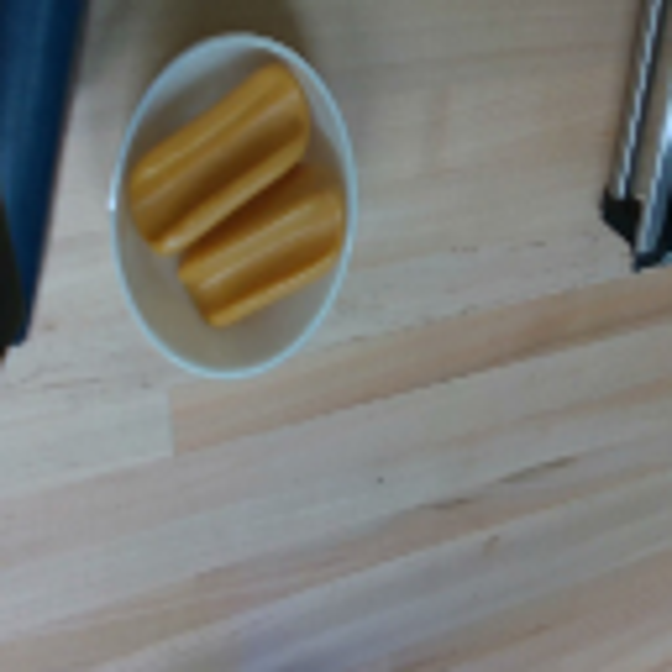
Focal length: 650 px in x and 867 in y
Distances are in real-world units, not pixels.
### The spot at column 202, row 527 is how far from the spot at column 622, row 585?
38.9 centimeters

### Camera-to-spot at column 286, row 259 range?
31.0 centimeters

### How far is the spot at column 233, row 60 away from the spot at column 301, row 233?
6.6 centimeters

### what depth is the spot at column 202, row 527 at
41.0 centimeters

### If I'm looking through this camera, how far away is the spot at column 286, row 60?
28.6 centimeters

### how far is it the spot at column 349, row 60 to the spot at column 286, row 60
5.3 centimeters

